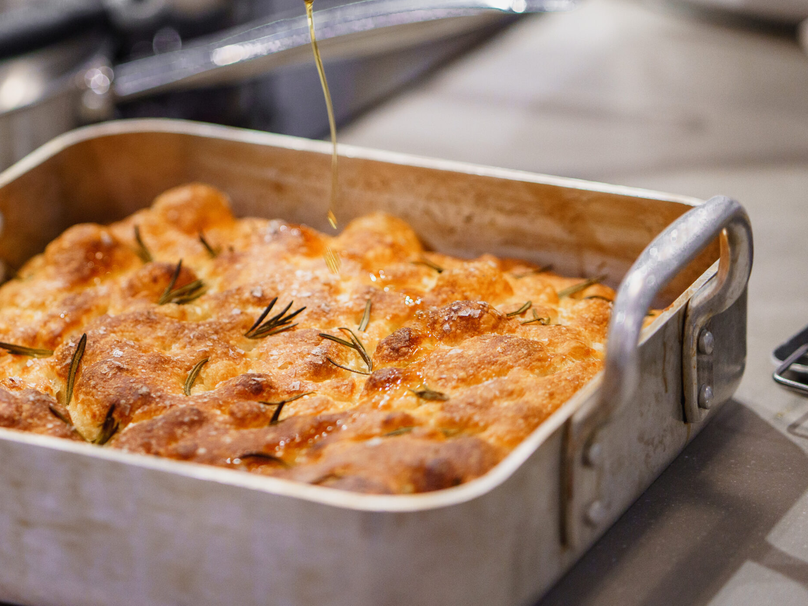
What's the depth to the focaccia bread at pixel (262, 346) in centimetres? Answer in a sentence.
The focaccia bread at pixel (262, 346) sits about 71.1 centimeters away.
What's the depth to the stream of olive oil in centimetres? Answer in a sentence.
The stream of olive oil sits about 74.9 centimeters away.
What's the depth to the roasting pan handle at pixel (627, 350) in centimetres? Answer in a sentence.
The roasting pan handle at pixel (627, 350) sits about 59.5 centimeters away.
